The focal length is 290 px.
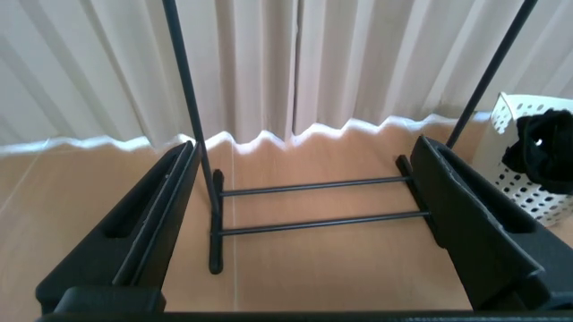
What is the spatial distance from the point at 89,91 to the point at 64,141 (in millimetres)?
340

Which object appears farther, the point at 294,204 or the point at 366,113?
the point at 366,113

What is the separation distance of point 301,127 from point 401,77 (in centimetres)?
45.9

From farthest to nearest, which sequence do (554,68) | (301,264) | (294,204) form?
1. (554,68)
2. (294,204)
3. (301,264)

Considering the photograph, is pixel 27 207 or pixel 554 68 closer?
pixel 27 207

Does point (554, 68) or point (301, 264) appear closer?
point (301, 264)

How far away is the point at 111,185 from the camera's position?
113.2 centimetres

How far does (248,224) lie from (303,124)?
0.511 m

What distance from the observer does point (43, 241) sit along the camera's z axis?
95.2 cm

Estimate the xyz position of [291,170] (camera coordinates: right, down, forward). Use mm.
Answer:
(32, 38, 1208)

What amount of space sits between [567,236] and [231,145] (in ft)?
4.255

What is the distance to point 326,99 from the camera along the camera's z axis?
4.075 ft

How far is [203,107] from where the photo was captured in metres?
1.163

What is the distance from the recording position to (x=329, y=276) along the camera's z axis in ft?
2.966

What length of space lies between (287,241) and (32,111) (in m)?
1.100

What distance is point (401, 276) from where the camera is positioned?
2.960 feet

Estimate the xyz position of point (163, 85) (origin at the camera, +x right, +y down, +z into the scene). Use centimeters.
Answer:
(-45.7, -28.8, 110.7)

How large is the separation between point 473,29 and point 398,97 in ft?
1.222

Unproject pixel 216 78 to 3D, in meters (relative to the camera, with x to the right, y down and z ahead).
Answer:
(-0.252, -0.310, 1.093)

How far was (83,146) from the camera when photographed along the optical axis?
1.279m

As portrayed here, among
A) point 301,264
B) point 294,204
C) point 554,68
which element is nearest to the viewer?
point 301,264

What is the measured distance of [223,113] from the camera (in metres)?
1.221

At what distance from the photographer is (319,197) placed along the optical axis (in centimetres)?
111.2
